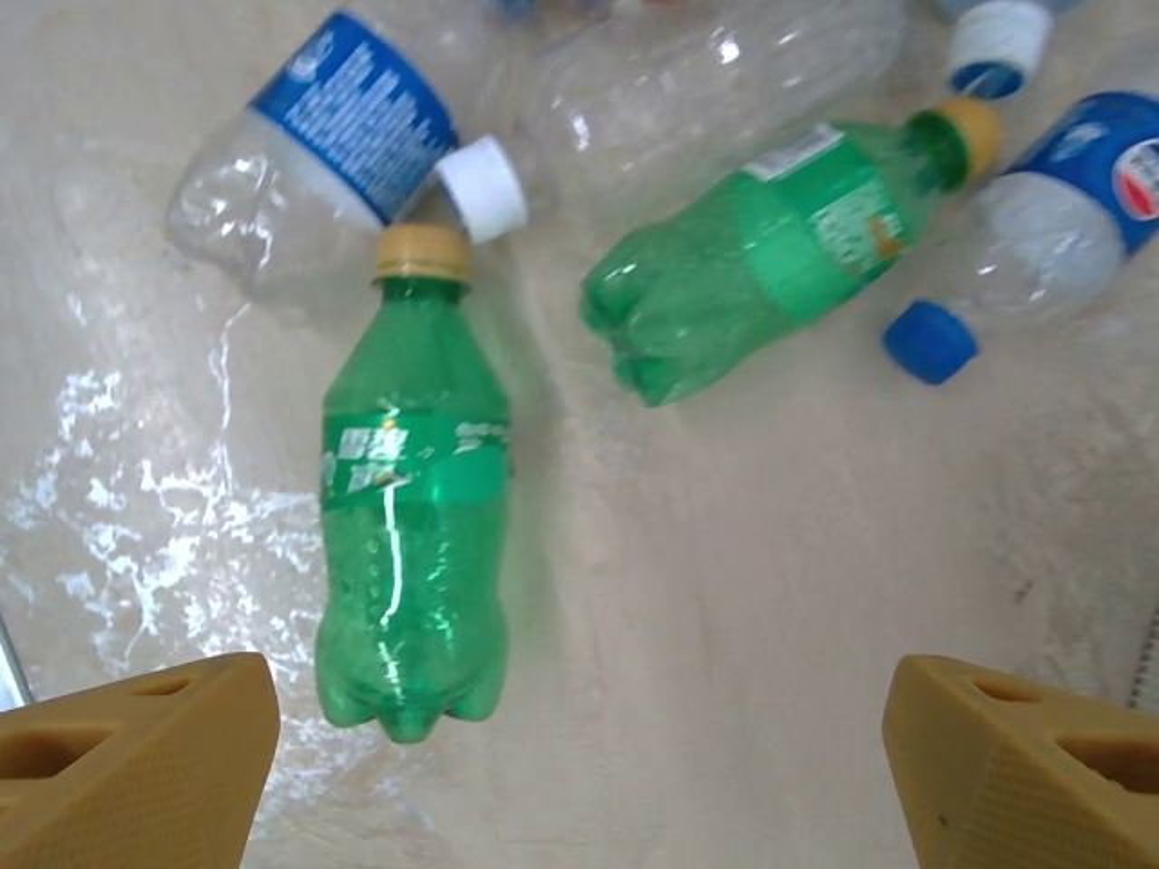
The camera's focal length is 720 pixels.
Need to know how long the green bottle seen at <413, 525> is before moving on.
16.0 cm.

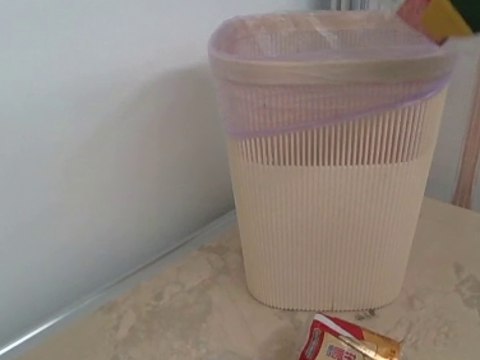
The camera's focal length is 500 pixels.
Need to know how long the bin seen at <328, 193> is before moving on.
36.3 cm.

